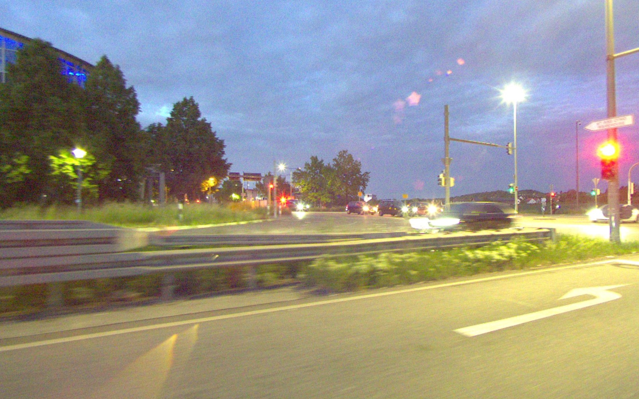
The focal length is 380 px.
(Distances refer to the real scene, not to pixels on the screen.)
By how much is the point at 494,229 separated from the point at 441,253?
486 cm

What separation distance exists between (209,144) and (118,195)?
15019 mm

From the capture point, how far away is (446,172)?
87.4 ft

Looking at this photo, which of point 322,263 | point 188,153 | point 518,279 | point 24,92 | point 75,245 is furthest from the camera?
point 188,153

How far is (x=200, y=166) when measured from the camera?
140 ft

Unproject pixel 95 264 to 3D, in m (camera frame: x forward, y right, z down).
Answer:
(4.83, -2.89, 0.80)

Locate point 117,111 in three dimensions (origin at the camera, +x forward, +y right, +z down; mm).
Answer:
(28652, -15377, -6454)

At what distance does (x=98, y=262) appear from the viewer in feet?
15.8

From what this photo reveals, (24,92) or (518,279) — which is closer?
(518,279)

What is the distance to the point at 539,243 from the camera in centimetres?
997

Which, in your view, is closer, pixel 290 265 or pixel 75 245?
pixel 75 245

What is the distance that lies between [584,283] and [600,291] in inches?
24.8

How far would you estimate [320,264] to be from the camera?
6.50 metres

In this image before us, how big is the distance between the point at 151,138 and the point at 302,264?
2843 centimetres

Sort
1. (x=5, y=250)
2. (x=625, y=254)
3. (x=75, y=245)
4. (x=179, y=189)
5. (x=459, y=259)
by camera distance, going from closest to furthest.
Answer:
(x=5, y=250) < (x=75, y=245) < (x=459, y=259) < (x=625, y=254) < (x=179, y=189)

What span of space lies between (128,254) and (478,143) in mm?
27784

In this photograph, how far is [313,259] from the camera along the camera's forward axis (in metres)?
6.73

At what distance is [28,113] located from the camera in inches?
898

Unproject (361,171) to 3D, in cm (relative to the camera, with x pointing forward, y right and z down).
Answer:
(7384, 829, -535)

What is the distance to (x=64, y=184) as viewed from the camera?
22934 millimetres

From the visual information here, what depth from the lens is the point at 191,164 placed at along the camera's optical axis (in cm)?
4317

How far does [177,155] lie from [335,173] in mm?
35229

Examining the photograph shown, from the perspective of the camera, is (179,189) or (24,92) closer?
(24,92)
